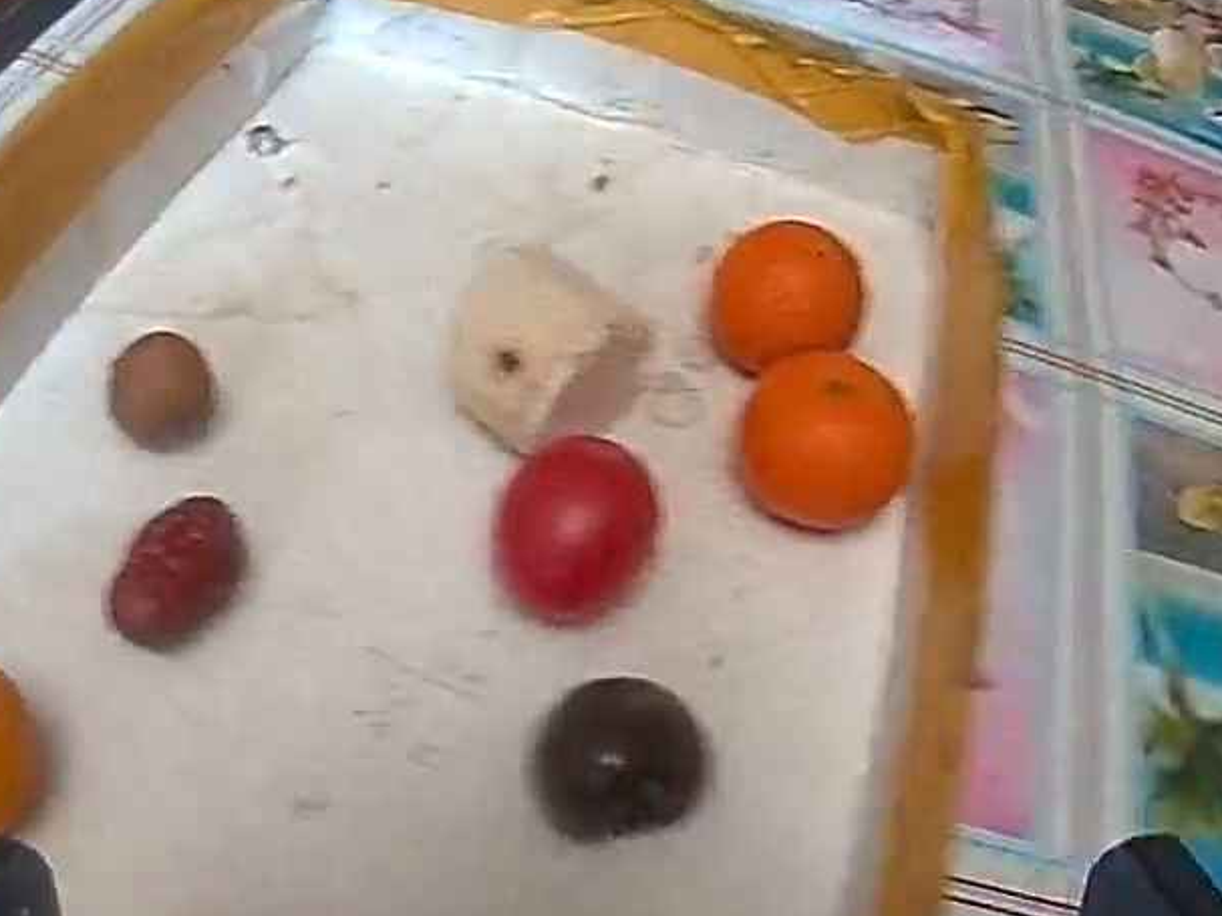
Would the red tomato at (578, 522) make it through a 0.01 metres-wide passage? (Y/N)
N

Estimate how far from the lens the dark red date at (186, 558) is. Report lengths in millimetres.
200 millimetres

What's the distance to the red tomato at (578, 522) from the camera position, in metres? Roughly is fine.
0.21 metres

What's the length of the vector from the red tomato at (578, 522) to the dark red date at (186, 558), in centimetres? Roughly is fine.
7 centimetres

